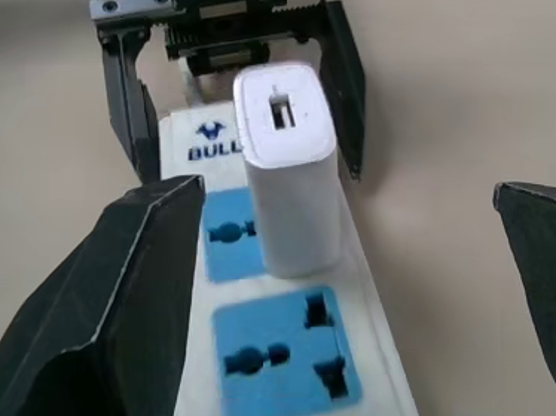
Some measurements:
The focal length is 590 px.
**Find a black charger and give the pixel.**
No black charger in this image

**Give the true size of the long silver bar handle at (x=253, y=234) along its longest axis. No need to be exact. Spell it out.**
Long silver bar handle not visible

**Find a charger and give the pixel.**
(x=289, y=168)

